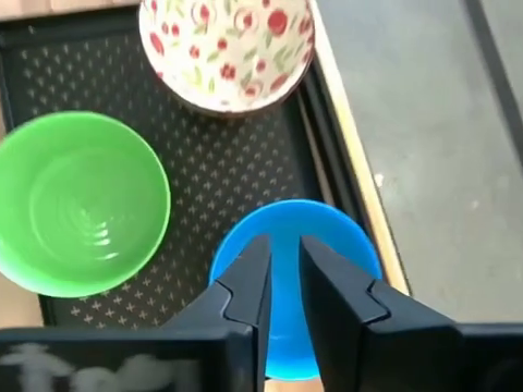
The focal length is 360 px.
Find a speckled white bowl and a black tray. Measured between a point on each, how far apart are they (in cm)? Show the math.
Speckled white bowl: pixel (226, 49), depth ≈ 28.5 cm
Black tray: pixel (229, 163), depth ≈ 30.1 cm
Gap in the image plane ≈ 9.0 cm
Depth gap = 30.1 − 28.5 = 1.6 cm
Distance = √(gap in the image plane² + depth gap²) = √(9.0² + 1.6²) = 9.1 cm
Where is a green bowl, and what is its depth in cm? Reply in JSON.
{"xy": [71, 204], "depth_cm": 26.9}
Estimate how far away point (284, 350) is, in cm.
25.2
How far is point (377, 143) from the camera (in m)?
1.232
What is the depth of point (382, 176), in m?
1.220
